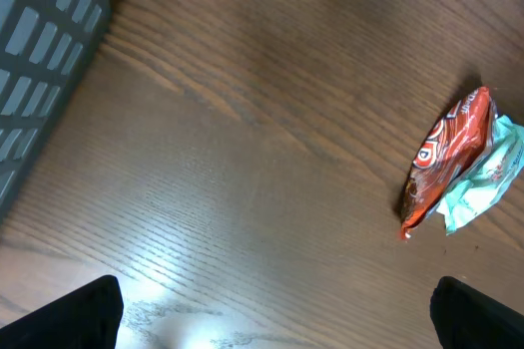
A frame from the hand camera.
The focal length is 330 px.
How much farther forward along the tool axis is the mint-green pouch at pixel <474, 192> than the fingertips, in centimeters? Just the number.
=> 19.5
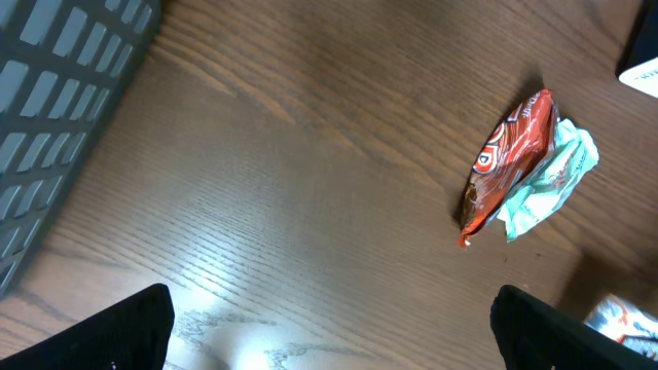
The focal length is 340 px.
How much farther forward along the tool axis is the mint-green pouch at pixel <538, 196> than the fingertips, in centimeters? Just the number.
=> 19.6
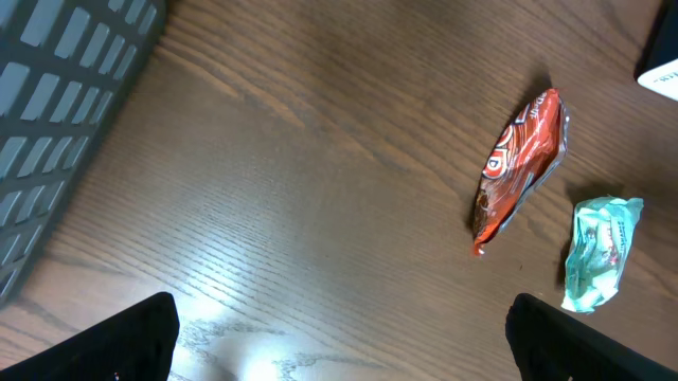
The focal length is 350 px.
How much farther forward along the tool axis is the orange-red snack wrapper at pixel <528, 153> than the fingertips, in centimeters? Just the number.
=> 22.7
